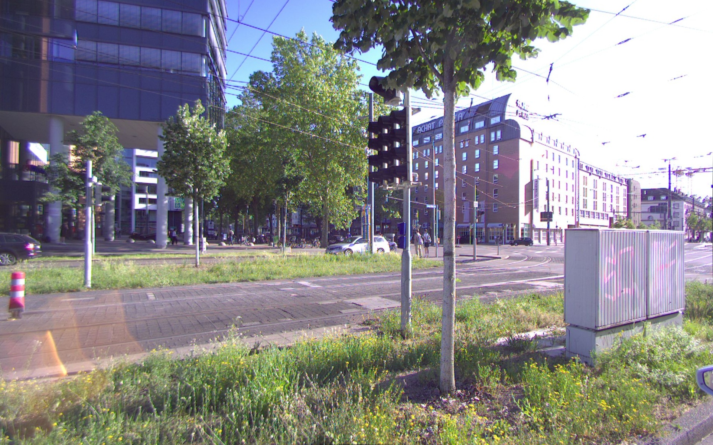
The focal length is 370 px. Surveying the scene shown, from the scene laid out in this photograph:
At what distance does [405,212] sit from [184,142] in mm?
11261

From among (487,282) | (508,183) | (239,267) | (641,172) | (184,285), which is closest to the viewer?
(184,285)

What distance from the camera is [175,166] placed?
14.3 meters

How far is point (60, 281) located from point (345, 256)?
12.2m

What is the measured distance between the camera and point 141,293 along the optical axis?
9209 mm

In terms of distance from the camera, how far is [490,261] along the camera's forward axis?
19.9 m

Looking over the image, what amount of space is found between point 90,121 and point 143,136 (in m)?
15.1

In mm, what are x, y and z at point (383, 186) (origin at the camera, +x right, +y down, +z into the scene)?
(401, -622, 6057)

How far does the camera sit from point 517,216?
68779 millimetres

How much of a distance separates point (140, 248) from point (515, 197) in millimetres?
62049

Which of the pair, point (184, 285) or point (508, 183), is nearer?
point (184, 285)

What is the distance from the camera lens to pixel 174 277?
37.7ft

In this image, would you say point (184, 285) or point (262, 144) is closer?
point (184, 285)

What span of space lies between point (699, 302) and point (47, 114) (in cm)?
3866

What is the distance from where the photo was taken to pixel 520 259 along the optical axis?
21.7 m

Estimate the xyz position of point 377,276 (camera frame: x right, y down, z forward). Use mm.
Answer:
(635, 1754, 13002)

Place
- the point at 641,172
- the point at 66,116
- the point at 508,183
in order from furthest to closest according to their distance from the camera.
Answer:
the point at 508,183
the point at 66,116
the point at 641,172

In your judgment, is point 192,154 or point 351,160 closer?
point 192,154

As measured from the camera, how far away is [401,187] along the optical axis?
590 centimetres

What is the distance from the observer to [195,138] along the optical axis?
14.3 meters

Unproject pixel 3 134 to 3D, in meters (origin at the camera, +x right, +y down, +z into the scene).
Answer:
(-33.81, -8.35, 34.80)

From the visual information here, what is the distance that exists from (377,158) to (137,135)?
120 ft

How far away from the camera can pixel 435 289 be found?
10.5 meters
